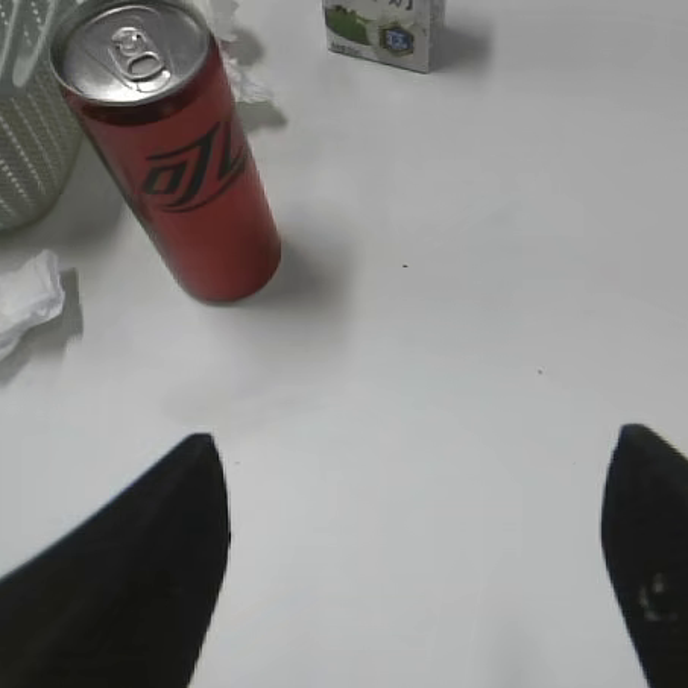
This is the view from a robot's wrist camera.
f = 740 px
Robot, how far up or down in your own frame do you need to shift to line up with the basket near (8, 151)? No need to be exact.
0.01 m up
I need to center on the basket. Shift left or right?
left
Along the gripper's forward direction, how far do the fingertips have left to the basket? No need to be exact.
0.24 m
